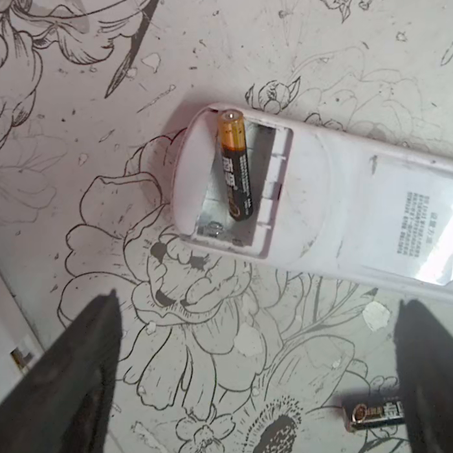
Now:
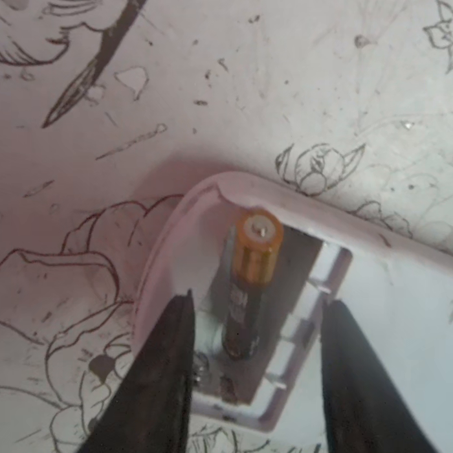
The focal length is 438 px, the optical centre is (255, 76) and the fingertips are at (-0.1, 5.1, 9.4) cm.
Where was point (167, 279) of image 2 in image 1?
[187, 169]
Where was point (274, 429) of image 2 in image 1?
[268, 256]
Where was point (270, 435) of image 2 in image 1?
[266, 261]
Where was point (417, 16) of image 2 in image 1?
out of view
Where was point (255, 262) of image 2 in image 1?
[230, 132]
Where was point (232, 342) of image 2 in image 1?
[233, 207]
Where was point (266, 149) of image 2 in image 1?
[238, 90]
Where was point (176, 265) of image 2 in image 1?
[191, 159]
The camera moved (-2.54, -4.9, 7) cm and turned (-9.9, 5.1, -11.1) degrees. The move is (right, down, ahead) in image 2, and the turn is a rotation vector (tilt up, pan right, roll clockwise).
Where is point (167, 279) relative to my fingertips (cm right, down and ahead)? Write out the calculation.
Same point in image 1: (187, 169)
Lens distortion: small
With the camera's turn undone = (187, 169) rotated by (9.9, -5.1, 11.1) degrees = (139, 75)
Parallax in y = 75 − 279 = -204 px
Pixels from centre = 75 − 76 = -1 px
Depth = (focal length × move down − pixels from centre × move ahead) / parallax = (438 × (-4.9) − (-1) × 7) / (-204) = (-2146.2 − (-7)) / (-204) = -2139.2 / (-204) = 10.5 cm
Right of the camera ≈ -2.1 cm
Down from the camera ≈ 4.5 cm
From the fingertips = (right, down, depth) − fingertips = (-2.1, 4.5, 10.5) − (-0.1, 5.1, 9.4) = (-2.0, -0.6, 1.1) cm
Would the fingertips close on that exact spot? maybe
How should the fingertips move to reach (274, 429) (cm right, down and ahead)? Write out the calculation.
Same point in image 1: (268, 256)
Lens distortion: small
With the camera's turn undone = (268, 256) rotated by (9.9, -5.1, 11.1) degrees = (203, 169)
Parallax in y = 169 − 429 = -260 px
Pixels from centre = 169 − 76 = 93 px
Depth = (focal length × move down − pixels from centre × move ahead) / parallax = (438 × (-4.9) − 93 × 7) / (-260) = (-2146.2 − 651) / (-260) = -2797.2 / (-260) = 10.8 cm
Right of the camera ≈ 0.5 cm
Down from the camera ≈ 8.2 cm
From the fingertips = (right, down, depth) − fingertips = (0.5, 8.2, 10.8) − (-0.1, 5.1, 9.4) = (0.6, 3.1, 1.4) cm
Would the fingertips close on that exact spot? no
